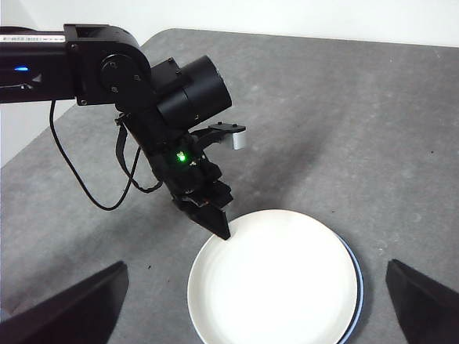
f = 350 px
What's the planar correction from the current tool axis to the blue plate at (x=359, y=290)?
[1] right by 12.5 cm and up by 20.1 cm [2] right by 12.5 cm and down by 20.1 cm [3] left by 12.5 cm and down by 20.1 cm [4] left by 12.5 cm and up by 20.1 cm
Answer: [2]
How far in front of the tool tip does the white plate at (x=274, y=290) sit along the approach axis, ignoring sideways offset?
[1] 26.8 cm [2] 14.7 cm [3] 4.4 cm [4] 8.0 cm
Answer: [1]
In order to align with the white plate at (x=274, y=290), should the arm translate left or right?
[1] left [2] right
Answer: [2]
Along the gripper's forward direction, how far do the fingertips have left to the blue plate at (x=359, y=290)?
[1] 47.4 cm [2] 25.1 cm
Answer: [2]
